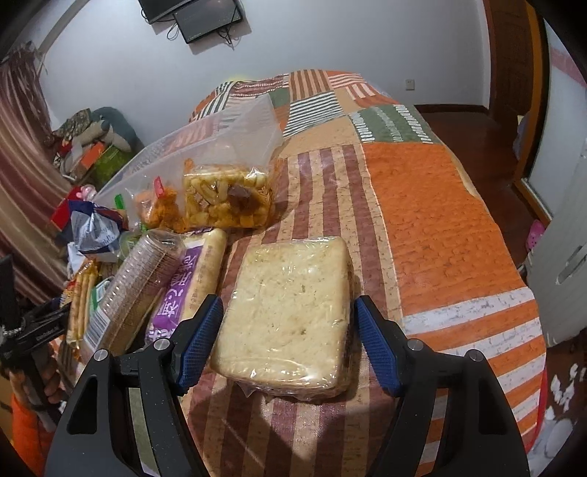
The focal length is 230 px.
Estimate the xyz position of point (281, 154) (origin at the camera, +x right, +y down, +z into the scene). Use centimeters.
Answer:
(-0.7, -10.7, 25.7)

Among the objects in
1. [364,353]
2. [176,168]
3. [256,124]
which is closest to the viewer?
[364,353]

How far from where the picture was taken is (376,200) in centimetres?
17.1

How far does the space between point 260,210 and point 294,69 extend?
1.525m

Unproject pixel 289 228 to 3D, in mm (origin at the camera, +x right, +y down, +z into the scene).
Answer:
(2, -12, 177)

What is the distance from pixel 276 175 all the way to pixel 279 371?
0.194 metres

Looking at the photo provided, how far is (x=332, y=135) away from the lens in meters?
0.240

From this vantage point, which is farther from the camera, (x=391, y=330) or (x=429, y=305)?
(x=429, y=305)

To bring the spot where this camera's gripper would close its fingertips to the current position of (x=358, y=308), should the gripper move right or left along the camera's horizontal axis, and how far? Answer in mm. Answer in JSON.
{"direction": "right", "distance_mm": 32}

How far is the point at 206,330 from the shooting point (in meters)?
0.086

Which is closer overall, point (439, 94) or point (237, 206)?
point (237, 206)

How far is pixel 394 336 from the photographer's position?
0.074 meters

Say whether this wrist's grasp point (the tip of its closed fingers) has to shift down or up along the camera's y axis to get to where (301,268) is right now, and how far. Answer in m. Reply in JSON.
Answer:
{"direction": "up", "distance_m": 0.025}

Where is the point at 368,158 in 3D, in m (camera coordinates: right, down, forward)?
(0.082, -0.085, 0.205)

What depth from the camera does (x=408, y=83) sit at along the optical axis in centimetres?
120.3

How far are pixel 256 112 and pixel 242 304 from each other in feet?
0.700

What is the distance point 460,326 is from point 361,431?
0.073 meters

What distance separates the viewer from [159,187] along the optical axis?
7.32 inches

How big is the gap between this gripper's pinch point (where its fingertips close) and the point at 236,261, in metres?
0.061

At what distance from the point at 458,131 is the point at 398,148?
64.21 inches

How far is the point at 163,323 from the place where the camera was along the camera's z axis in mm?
119

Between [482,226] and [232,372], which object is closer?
[232,372]

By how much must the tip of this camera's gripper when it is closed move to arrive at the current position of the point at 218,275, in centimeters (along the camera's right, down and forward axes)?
(-5.1, -1.4, 2.8)

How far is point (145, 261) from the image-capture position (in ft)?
0.402

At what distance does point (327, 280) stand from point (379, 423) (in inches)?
2.93

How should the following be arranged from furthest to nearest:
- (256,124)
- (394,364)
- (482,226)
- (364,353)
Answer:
(256,124) > (482,226) > (364,353) > (394,364)

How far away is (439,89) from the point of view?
118.3cm
